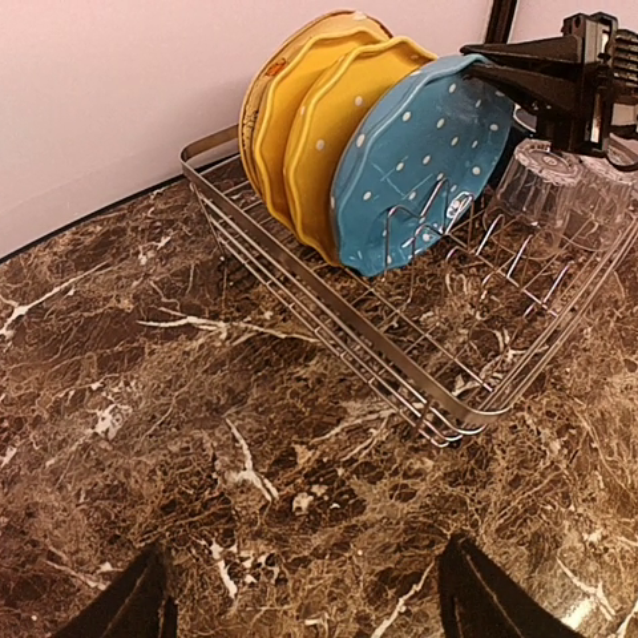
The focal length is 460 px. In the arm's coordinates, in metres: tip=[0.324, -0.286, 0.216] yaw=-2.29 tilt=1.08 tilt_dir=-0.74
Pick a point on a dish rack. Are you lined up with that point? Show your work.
Dish rack: pixel (449, 335)
Going straight down, the gripper lands at: (298, 602)
Error right in the picture ≈ 0.130 m
Error up in the picture ≈ 0.207 m
Picture right, in the arm's axes = (cos(yaw), sin(yaw)) = (cos(-2.29), sin(-2.29)) = (-0.659, -0.752)
Picture up, in the arm's axes = (-sin(yaw), cos(yaw)) = (0.752, -0.659)
Move = error right × picture right + error up × picture up = 0.130 × (-0.659, -0.752) + 0.207 × (0.752, -0.659) = (0.070, -0.234) m
Target = tip + move = (0.324, -0.286) + (0.070, -0.234) = (0.394, -0.520) m
Distance to move = √(0.070² + (-0.234)²) = 0.244 m
Lined up (within 0.02 m)? 0.244 ≥ 0.02, so no
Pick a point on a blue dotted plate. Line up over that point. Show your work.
Blue dotted plate: pixel (423, 152)
Going straight down, the gripper lands at: (298, 602)
Error right in the picture ≈ 0.090 m
Error up in the picture ≈ 0.271 m
Picture right, in the arm's axes = (cos(yaw), sin(yaw)) = (cos(-2.29), sin(-2.29)) = (-0.659, -0.752)
Picture up, in the arm's axes = (-sin(yaw), cos(yaw)) = (0.752, -0.659)
Move = error right × picture right + error up × picture up = 0.090 × (-0.659, -0.752) + 0.271 × (0.752, -0.659) = (0.144, -0.246) m
Target = tip + move = (0.324, -0.286) + (0.144, -0.246) = (0.468, -0.532) m
Distance to move = √(0.144² + (-0.246)²) = 0.285 m
Already lined up (within 0.02 m)? 0.285 ≥ 0.02, so no
